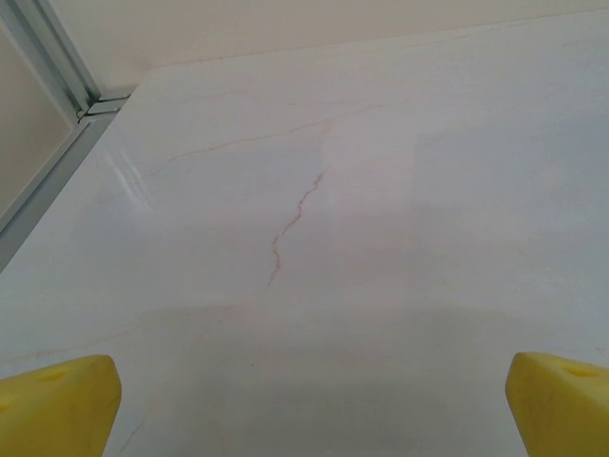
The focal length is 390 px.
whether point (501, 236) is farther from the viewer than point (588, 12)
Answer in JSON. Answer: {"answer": false}
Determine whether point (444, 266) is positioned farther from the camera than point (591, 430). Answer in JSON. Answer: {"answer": true}
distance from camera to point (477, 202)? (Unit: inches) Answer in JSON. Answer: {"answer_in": 8.9}
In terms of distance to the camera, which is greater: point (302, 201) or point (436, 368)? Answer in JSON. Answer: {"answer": "point (302, 201)"}
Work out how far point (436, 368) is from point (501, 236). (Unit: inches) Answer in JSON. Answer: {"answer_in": 3.4}
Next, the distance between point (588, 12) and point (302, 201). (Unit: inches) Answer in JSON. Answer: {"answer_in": 14.2}
